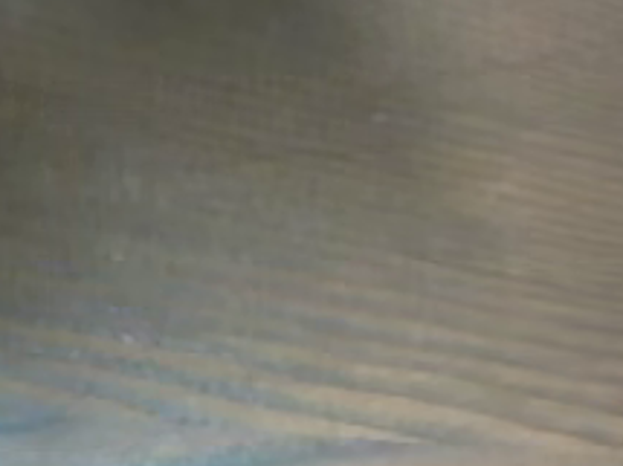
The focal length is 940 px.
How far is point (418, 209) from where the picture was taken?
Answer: about 29.5 centimeters
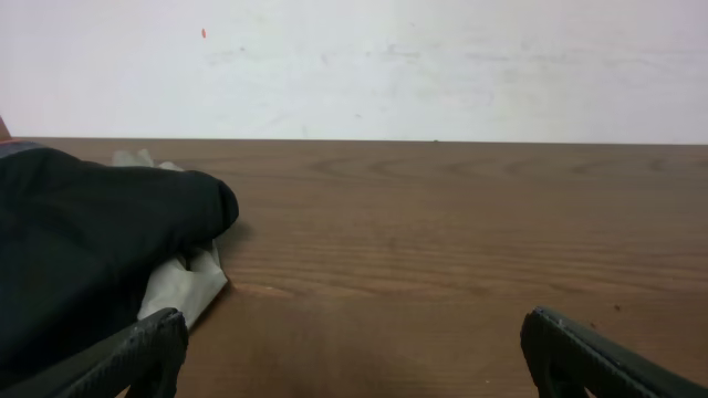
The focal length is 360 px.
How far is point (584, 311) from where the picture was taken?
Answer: about 31.3 centimeters
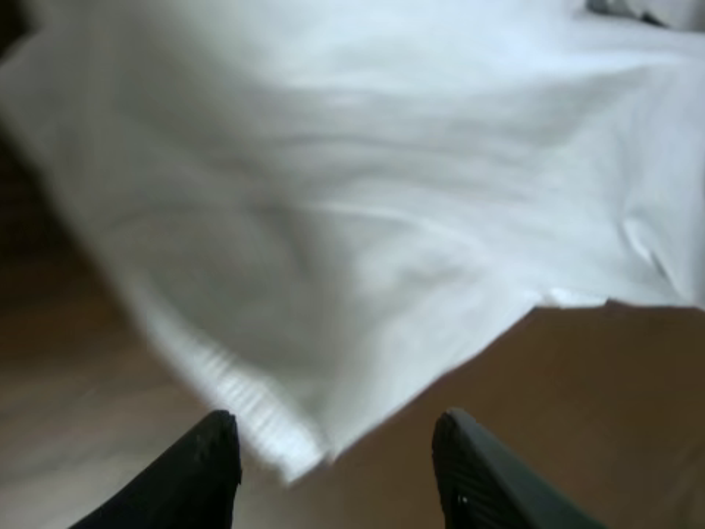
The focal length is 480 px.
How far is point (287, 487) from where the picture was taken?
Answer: about 17.0 centimeters
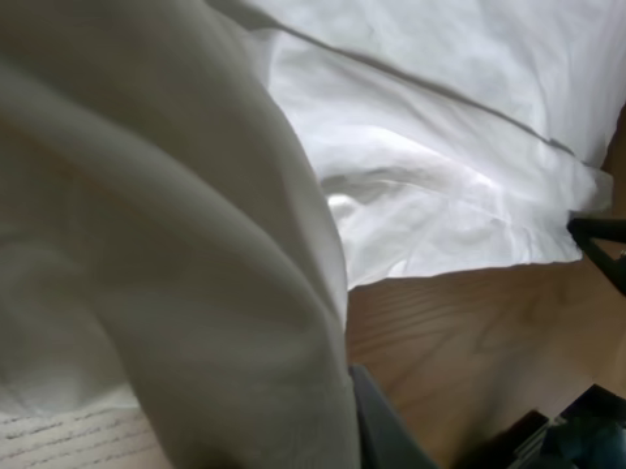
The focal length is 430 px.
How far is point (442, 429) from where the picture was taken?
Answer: about 40.6 centimeters
